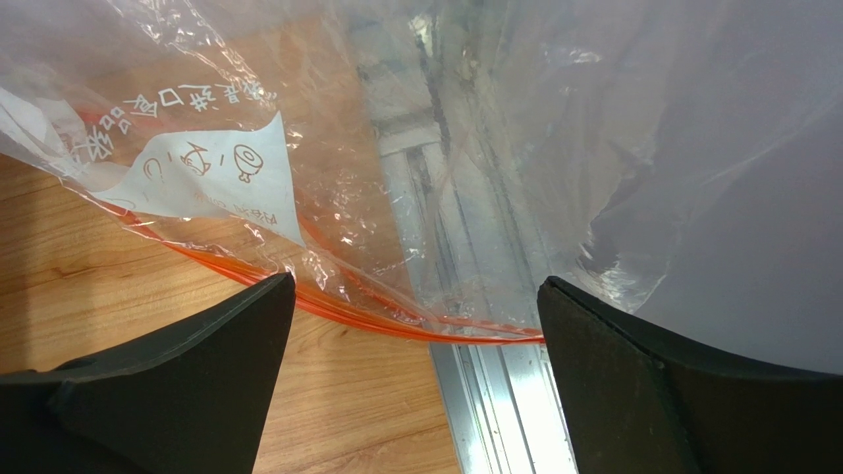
- I need to know whether the aluminium rail near (500, 405) is less than 3 centimetres from the hand's fingertips. Write 1 for yes and 0 for no.
- 0
